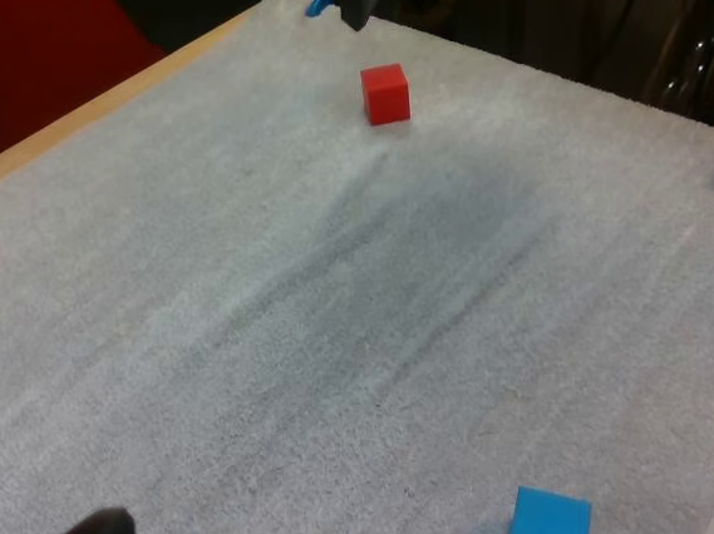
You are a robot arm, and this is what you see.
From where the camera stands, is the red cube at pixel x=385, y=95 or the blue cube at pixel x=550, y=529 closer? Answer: I'd say the blue cube.
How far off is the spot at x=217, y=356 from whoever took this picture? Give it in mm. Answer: 506 millimeters, roughly.
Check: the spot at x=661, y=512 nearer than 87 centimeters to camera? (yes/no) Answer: yes
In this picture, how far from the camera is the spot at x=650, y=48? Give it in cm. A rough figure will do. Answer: I'd say 143 centimeters.
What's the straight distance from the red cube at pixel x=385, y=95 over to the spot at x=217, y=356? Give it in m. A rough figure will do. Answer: It comes to 0.27 meters.
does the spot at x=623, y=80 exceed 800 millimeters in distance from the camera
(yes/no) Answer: yes
